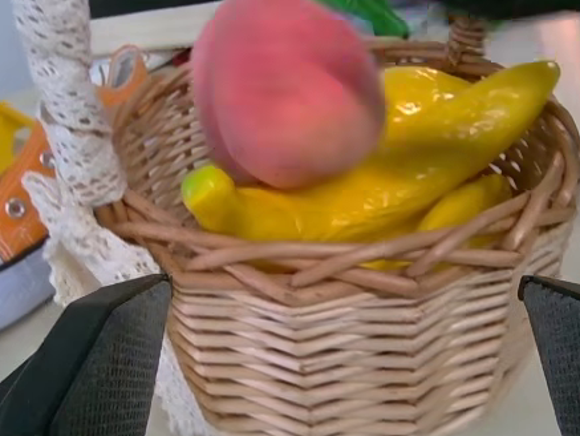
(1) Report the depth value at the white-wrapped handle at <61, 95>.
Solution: From the lens, the white-wrapped handle at <61, 95> is about 0.143 meters away.
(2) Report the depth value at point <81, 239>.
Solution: From the lens, point <81, 239> is about 0.154 meters away.
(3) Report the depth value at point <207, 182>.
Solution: From the lens, point <207, 182> is about 0.131 meters away.
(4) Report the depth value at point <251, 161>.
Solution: From the lens, point <251, 161> is about 0.174 meters away.
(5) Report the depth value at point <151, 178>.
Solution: From the lens, point <151, 178> is about 0.254 meters away.
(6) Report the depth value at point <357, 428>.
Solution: From the lens, point <357, 428> is about 0.175 meters away.
